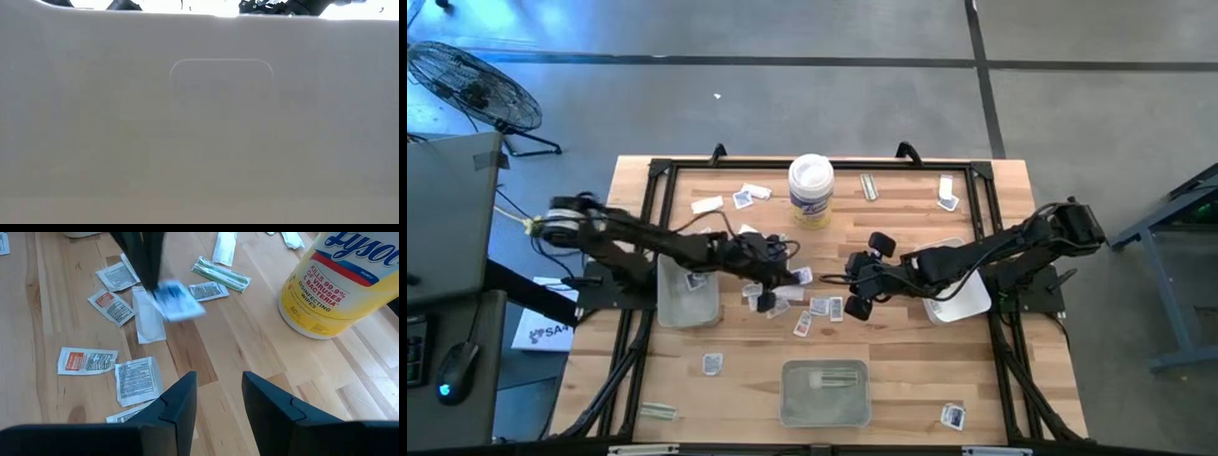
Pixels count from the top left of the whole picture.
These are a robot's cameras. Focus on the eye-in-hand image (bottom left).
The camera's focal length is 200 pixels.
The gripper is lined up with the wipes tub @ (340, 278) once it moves 4.9 in right and 1.8 in up.
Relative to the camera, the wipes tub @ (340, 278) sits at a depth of 7.8 in.
